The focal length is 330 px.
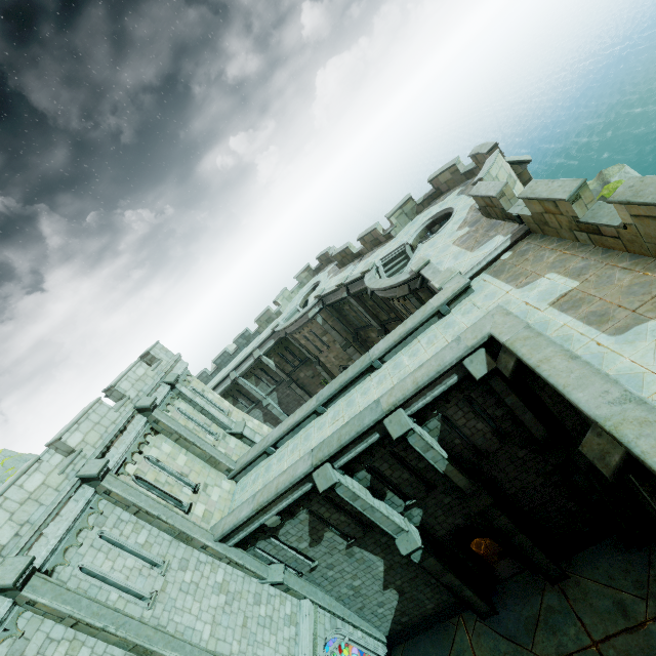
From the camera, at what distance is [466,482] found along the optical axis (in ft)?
37.8

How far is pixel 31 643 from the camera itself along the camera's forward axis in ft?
26.0

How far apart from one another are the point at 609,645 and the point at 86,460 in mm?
18535

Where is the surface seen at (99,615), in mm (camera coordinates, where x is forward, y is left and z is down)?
(8734, 6073, 7656)

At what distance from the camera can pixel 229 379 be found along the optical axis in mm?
34281

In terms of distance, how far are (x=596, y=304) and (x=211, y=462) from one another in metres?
15.7

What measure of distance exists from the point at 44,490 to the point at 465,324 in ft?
47.0

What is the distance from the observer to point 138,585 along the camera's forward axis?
33.7ft

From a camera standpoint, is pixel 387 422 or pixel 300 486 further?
pixel 300 486

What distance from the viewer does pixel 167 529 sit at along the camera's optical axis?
11.8 metres

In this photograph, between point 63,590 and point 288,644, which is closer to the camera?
point 63,590

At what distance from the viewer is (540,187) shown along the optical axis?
10.3m

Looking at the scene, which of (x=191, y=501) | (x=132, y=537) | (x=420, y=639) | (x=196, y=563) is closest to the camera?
(x=132, y=537)

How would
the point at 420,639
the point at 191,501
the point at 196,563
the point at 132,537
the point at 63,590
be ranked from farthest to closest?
the point at 420,639 > the point at 191,501 > the point at 196,563 > the point at 132,537 > the point at 63,590

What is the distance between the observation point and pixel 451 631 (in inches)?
554

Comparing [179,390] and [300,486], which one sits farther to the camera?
[179,390]

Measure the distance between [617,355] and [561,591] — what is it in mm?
11313

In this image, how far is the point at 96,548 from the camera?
1009cm

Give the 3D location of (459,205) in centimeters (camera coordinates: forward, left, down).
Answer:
(1892, -760, -707)

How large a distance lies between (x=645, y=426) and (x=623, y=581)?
36.2 ft

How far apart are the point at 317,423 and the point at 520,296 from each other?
911 centimetres

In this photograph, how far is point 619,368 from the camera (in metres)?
6.69

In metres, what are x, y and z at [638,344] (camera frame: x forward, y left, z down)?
(6.76, -6.39, 0.35)
